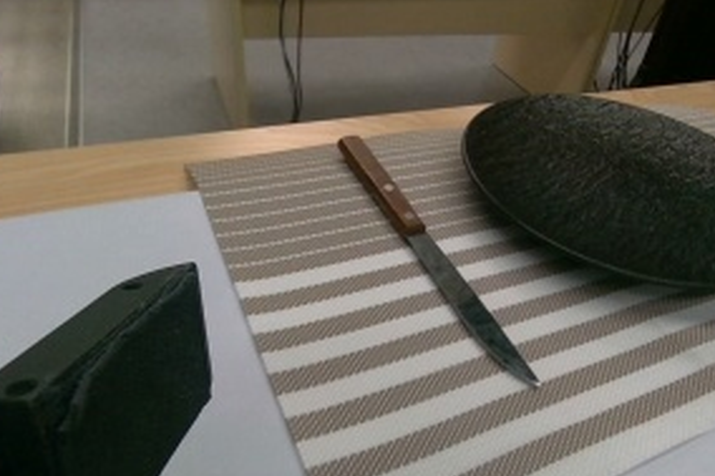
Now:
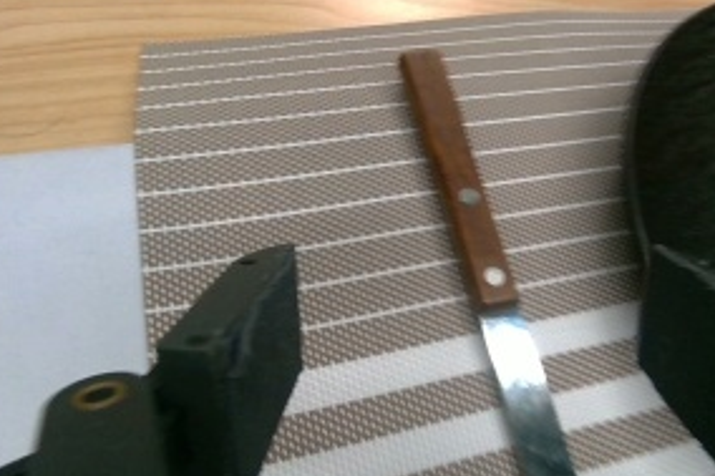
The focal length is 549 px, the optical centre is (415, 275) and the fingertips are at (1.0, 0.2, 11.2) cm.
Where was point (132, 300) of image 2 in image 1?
[213, 248]
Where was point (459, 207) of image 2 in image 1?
[384, 193]
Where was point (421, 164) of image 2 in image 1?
[361, 185]
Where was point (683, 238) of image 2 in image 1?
[505, 192]
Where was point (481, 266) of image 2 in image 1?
[401, 213]
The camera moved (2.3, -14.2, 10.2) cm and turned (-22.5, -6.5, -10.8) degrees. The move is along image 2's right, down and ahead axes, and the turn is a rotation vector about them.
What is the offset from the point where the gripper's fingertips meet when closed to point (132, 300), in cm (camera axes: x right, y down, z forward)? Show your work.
Same point in image 1: (213, 248)
Lens distortion: small
Without the rotation = (213, 248) rotated by (22.5, 6.5, 10.8) degrees = (293, -15)
Parallax in y = -15 − 300 = -315 px
Pixels from centre = -15 − 275 = -290 px
Depth = (focal length × move down − pixels from centre × move ahead) ÷ parallax = (549 × (-14.2) − (-290) × 10.2) ÷ (-315) = (-7795.8 − (-2958)) ÷ (-315) = -4837.8 ÷ (-315) = 15.4 cm
Right of the camera = (x − centre x) × depth ÷ focal length = (132 − 415) × 15.4 ÷ 549 = -7.9 cm
Down from the camera = (y − centre y) × depth ÷ focal length = (300 − 275) × 15.4 ÷ 549 = 0.7 cm
From the fingertips = (right, down, depth) − fingertips = (-7.9, 0.7, 15.4) − (1.0, 0.2, 11.2) = (-8.9, 0.5, 4.2) cm
Between the fingers? no
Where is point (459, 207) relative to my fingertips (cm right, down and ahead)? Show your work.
Same point in image 1: (384, 193)
Lens distortion: small
Without the rotation = (384, 193) rotated by (22.5, 6.5, 10.8) degrees = (488, -53)
Parallax in y = -53 − 207 = -260 px
Pixels from centre = -53 − 275 = -328 px
Depth = (focal length × move down − pixels from centre × move ahead) ÷ parallax = (549 × (-14.2) − (-328) × 10.2) ÷ (-260) = (-7795.8 − (-3345.6)) ÷ (-260) = -4450.2 ÷ (-260) = 17.1 cm
Right of the camera = (x − centre x) × depth ÷ focal length = (459 − 415) × 17.1 ÷ 549 = 1.4 cm
Down from the camera = (y − centre y) × depth ÷ focal length = (207 − 275) × 17.1 ÷ 549 = -2.1 cm
From the fingertips = (right, down, depth) − fingertips = (1.4, -2.1, 17.1) − (1.0, 0.2, 11.2) = (0.4, -2.3, 5.9) cm
Between the fingers? no
